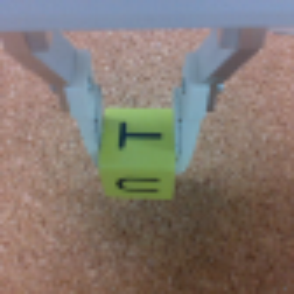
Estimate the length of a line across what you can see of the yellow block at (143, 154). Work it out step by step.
Real size ~ 3.7 cm
Edges: (99, 154), (173, 154)
Apparent size = 173 - 99 = 74 px
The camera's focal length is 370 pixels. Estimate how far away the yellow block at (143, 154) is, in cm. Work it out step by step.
Distance from the camera = focal length * real size / apparent size = 370 * 3.7 / 74 = 18.5 cm
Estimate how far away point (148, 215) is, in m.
0.223
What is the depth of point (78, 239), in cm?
21.7
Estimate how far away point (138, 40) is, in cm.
31.2
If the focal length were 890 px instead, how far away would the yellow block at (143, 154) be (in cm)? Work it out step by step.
Distance from the camera = focal length * real size / apparent size = 890 * 3.7 / 74 = 44.5 cm
